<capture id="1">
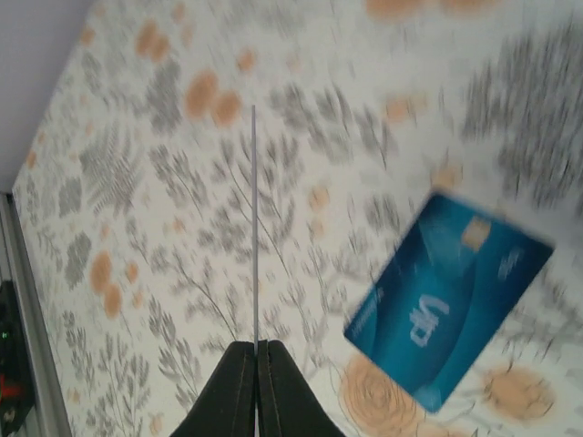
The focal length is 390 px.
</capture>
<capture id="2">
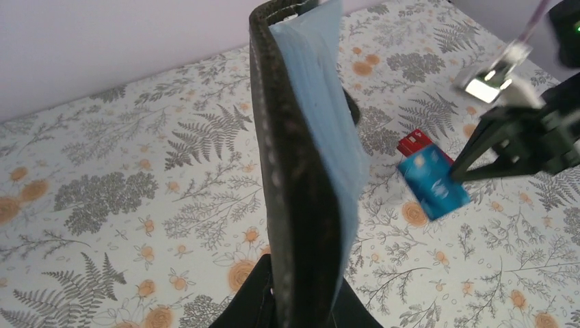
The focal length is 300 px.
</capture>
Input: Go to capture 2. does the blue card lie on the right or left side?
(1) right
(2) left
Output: (1)
